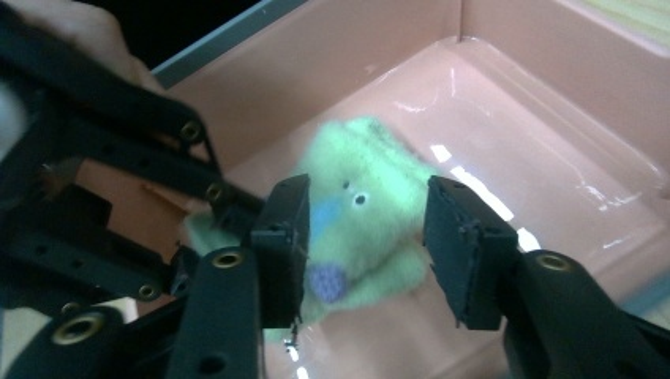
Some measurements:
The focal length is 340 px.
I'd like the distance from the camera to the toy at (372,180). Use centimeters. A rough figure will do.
I'd say 15 centimeters.

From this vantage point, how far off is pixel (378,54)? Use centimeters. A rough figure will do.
Close to 23 centimeters.

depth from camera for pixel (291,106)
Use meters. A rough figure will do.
It's roughly 0.22 meters from the lens.

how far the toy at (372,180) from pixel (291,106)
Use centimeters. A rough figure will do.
Close to 10 centimeters.

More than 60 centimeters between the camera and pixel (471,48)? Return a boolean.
false

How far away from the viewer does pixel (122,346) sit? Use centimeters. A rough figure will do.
It's 6 centimeters away.

